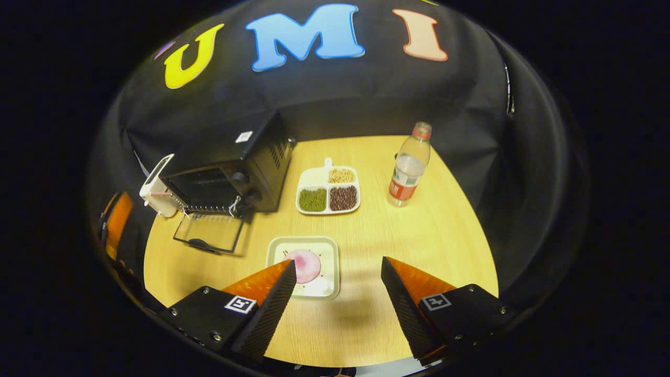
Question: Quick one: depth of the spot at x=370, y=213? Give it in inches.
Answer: The distance between the lens and the spot at x=370, y=213 is 14.9 inches.

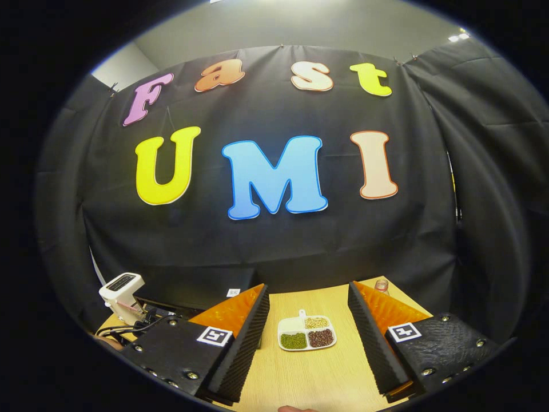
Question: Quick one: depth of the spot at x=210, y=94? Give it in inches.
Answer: The distance between the lens and the spot at x=210, y=94 is 22.1 inches.

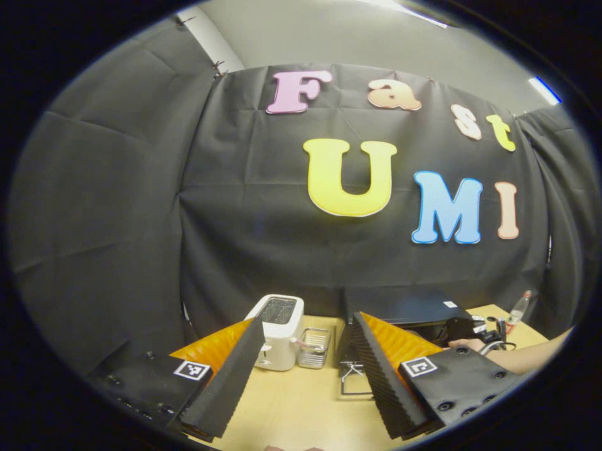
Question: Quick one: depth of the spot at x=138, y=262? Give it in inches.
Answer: The distance between the lens and the spot at x=138, y=262 is 19.6 inches.

